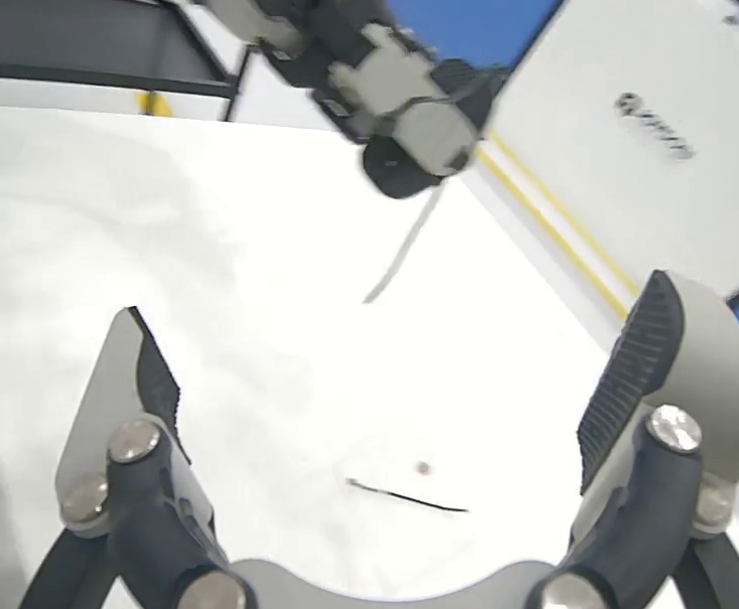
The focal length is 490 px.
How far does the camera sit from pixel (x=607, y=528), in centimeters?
6.5 cm

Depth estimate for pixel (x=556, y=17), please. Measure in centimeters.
121.3 cm

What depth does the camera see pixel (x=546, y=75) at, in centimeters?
127.5 cm

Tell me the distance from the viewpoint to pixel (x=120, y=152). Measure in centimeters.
41.4 cm

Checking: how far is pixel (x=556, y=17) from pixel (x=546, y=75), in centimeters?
15.5 cm

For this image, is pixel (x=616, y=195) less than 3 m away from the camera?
yes

